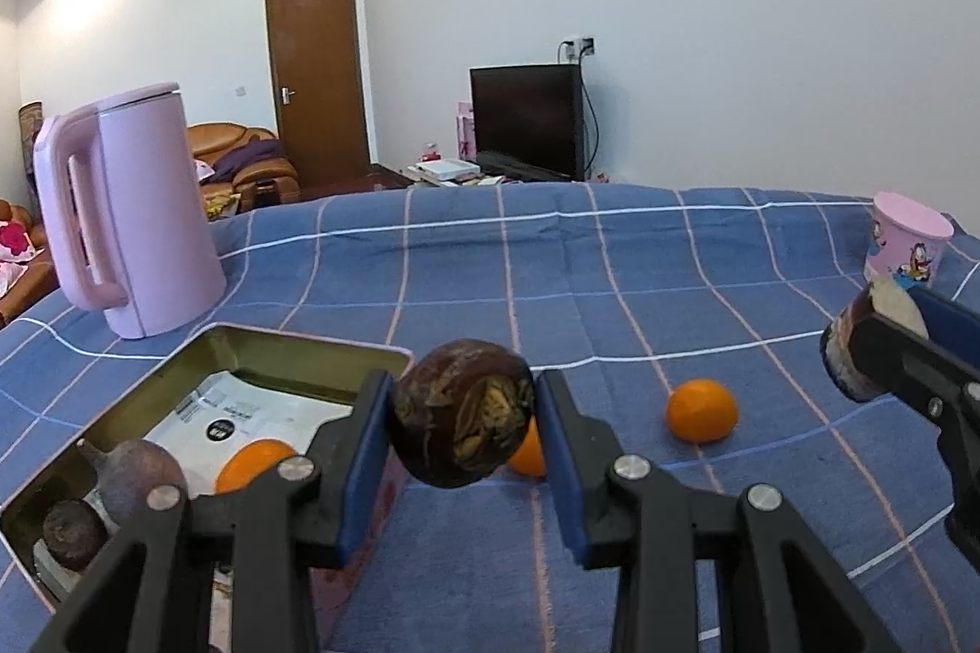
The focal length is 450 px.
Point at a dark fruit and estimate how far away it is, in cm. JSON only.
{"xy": [462, 413], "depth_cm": 9.9}
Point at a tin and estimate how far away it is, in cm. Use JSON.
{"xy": [299, 347], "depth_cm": 24.6}
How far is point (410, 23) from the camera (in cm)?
297.4
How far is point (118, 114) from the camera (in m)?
0.27
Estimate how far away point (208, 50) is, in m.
3.29
